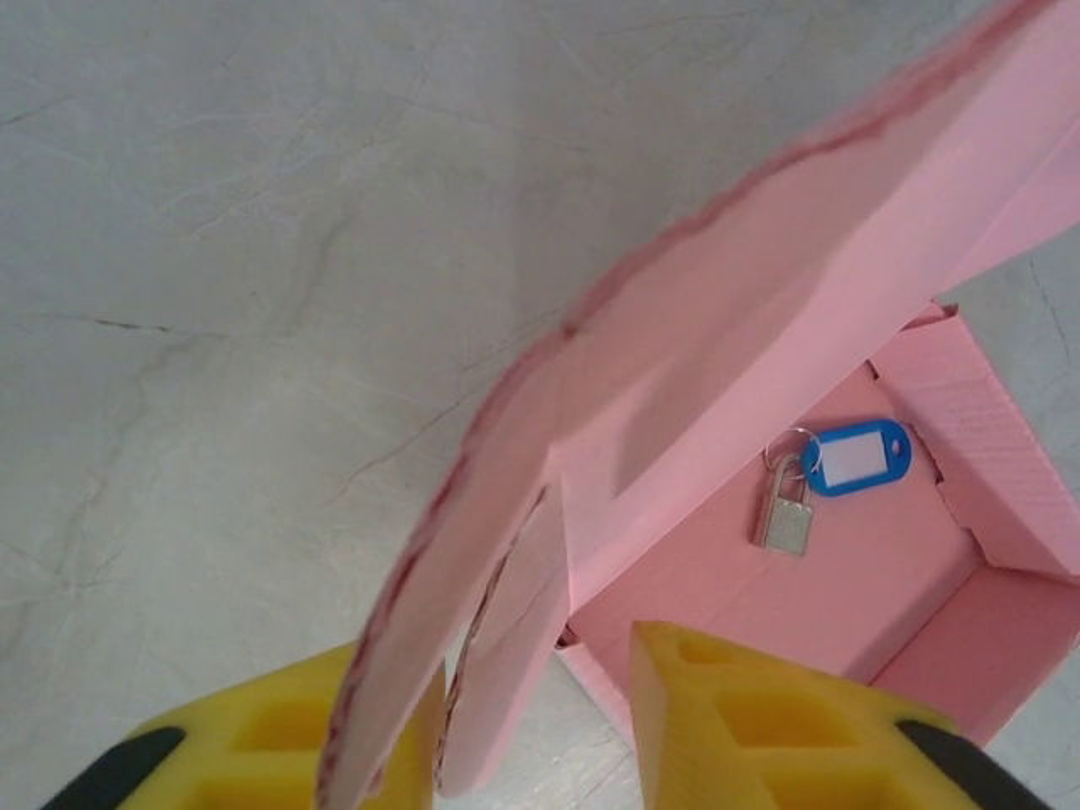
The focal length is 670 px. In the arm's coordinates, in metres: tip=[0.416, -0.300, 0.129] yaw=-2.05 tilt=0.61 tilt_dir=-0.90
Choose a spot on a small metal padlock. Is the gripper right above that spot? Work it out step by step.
Small metal padlock: pixel (785, 518)
Spot straight below the gripper: (435, 562)
Offset right in the image: about 0.116 m
Offset up in the image: about 0.009 m
Image right, in the arm's axes = (cos(yaw), sin(yaw)) = (cos(-2.05), sin(-2.05)) = (-0.461, -0.887)
Image up, in the arm's axes = (-sin(yaw), cos(yaw)) = (0.887, -0.461)
Move = offset right * image right + offset up * image up = 0.116 * (-0.461, -0.887) + 0.009 * (0.887, -0.461) = (-0.045, -0.107) m
Target = tip + move = (0.416, -0.300) + (-0.045, -0.107) = (0.371, -0.407) m
Distance to move = sqrt((-0.045)^2 + (-0.107)^2) = 0.116 m
Lined up (within 0.02 m)? 0.116 >= 0.02, so no
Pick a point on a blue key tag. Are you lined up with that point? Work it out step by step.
Blue key tag: pixel (861, 456)
Spot straight below the gripper: (435, 562)
Offset right in the image: about 0.145 m
Offset up in the image: about 0.030 m
Image right, in the arm's axes = (cos(yaw), sin(yaw)) = (cos(-2.05), sin(-2.05)) = (-0.461, -0.887)
Image up, in the arm's axes = (-sin(yaw), cos(yaw)) = (0.887, -0.461)
Move = offset right * image right + offset up * image up = 0.145 * (-0.461, -0.887) + 0.030 * (0.887, -0.461) = (-0.040, -0.142) m
Target = tip + move = (0.416, -0.300) + (-0.040, -0.142) = (0.376, -0.442) m
Distance to move = sqrt((-0.040)^2 + (-0.142)^2) = 0.148 m
Lined up (within 0.02 m)? 0.148 >= 0.02, so no
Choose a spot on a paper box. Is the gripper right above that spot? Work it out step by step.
Paper box: pixel (981, 599)
Spot straight below the gripper: (435, 562)
Offset right in the image: about 0.190 m
Offset up in the image: about -0.021 m
Image right, in the arm's axes = (cos(yaw), sin(yaw)) = (cos(-2.05), sin(-2.05)) = (-0.461, -0.887)
Image up, in the arm's axes = (-sin(yaw), cos(yaw)) = (0.887, -0.461)
Move = offset right * image right + offset up * image up = 0.190 * (-0.461, -0.887) + (-0.021) * (0.887, -0.461) = (-0.106, -0.159) m
Target = tip + move = (0.416, -0.300) + (-0.106, -0.159) = (0.310, -0.459) m
Distance to move = sqrt((-0.106)^2 + (-0.159)^2) = 0.191 m
Lined up (within 0.02 m)? 0.191 >= 0.02, so no
